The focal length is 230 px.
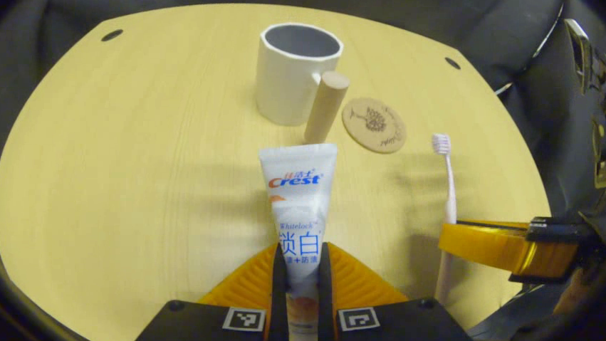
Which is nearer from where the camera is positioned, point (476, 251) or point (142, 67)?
point (476, 251)

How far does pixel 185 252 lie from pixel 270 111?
0.181 metres

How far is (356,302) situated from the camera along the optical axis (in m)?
0.082

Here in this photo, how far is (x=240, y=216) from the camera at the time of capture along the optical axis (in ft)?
0.635

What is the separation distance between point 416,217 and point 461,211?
8.6cm

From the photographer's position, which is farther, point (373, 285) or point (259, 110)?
point (259, 110)

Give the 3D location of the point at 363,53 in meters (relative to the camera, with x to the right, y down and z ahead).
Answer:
(0.120, -0.260, 0.381)

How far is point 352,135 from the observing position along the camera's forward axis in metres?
0.259

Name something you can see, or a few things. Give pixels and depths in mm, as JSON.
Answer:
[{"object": "round cork coaster", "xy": [374, 125], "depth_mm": 275}, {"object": "white toothpaste tube", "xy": [298, 192], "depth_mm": 132}, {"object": "toothbrush", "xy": [452, 205], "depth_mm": 163}, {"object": "white cup", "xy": [295, 72], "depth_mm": 178}, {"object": "light wooden desktop", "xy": [131, 164], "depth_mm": 192}, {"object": "wooden cylinder handle", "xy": [326, 106], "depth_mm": 175}]

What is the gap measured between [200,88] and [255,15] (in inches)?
12.46

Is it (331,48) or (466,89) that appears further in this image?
(466,89)

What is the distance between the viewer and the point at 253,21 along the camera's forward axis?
14.88 inches

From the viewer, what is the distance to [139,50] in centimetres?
28.3

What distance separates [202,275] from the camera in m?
0.160

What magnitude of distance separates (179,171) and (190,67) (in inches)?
7.55

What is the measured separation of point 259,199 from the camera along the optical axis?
0.205 metres

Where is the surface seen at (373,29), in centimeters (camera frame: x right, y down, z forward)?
(18.8, -41.7, 47.1)

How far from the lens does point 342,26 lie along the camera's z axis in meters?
0.436
